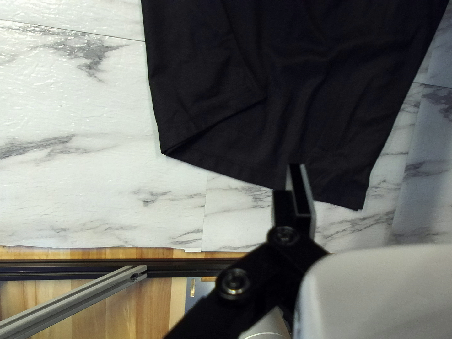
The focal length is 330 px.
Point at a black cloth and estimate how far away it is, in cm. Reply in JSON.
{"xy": [281, 74], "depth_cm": 44.0}
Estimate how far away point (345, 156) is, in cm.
49.1
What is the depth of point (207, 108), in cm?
42.7
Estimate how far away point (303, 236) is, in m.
0.106
